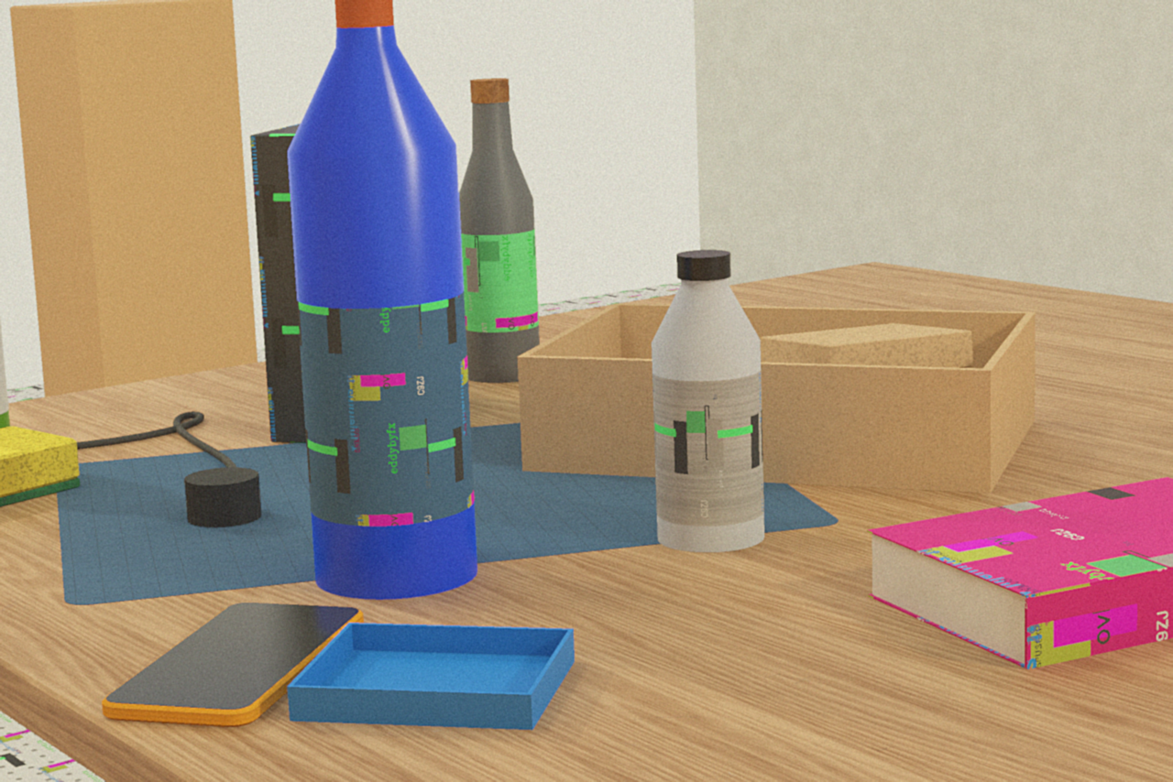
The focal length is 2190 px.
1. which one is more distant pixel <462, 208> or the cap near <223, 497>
pixel <462, 208>
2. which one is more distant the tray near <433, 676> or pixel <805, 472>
pixel <805, 472>
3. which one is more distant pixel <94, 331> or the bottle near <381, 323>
pixel <94, 331>
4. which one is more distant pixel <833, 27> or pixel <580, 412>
pixel <833, 27>
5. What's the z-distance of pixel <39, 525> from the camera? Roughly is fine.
1.3 metres
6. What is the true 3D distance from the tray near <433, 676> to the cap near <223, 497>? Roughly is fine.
0.3 metres
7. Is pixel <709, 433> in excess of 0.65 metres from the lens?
yep
